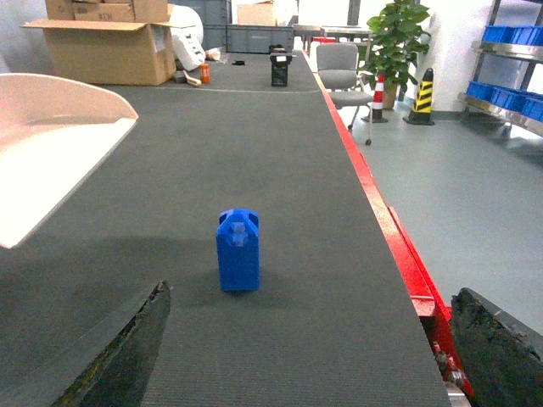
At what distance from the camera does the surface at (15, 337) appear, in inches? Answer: 13.6 in
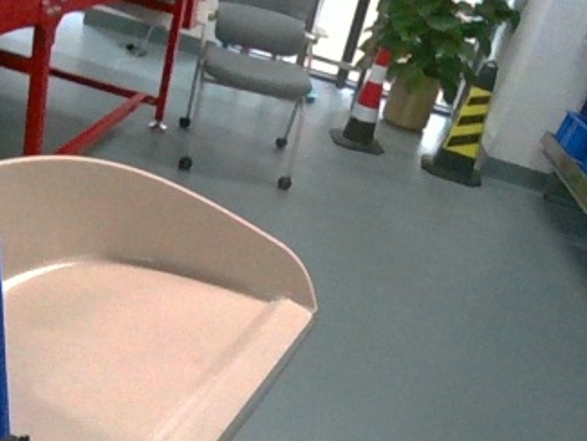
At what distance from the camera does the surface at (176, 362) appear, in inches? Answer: 13.8 in
